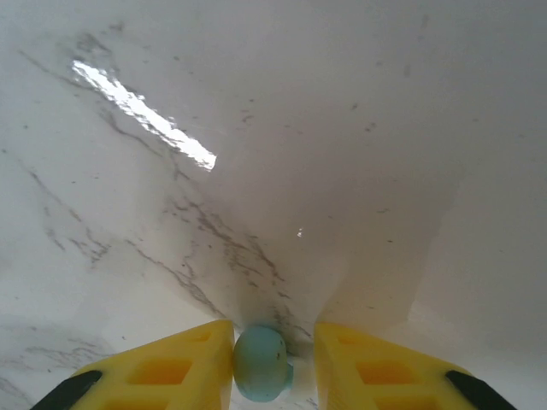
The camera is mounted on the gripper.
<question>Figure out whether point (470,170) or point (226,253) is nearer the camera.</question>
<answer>Point (470,170)</answer>
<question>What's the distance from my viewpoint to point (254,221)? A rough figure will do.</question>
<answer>3 inches</answer>
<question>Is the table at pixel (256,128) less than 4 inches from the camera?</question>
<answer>Yes</answer>
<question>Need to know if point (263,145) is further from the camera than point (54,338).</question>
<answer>No</answer>
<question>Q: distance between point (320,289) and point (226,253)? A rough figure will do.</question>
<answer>1 inch</answer>
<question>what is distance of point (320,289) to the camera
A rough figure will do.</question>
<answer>3 inches</answer>
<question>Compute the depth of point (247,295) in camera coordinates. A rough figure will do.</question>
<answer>4 inches</answer>
